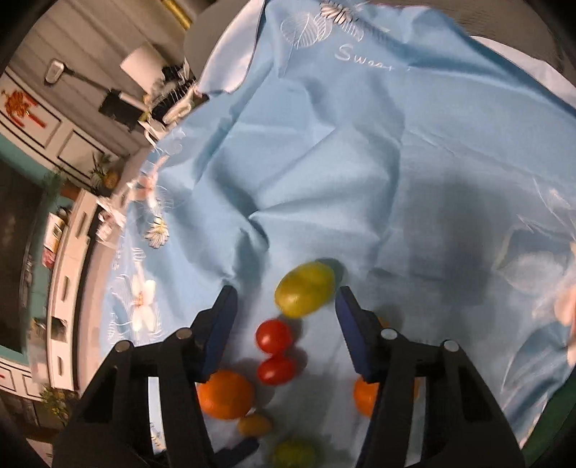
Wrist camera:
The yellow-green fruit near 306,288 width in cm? 4.4
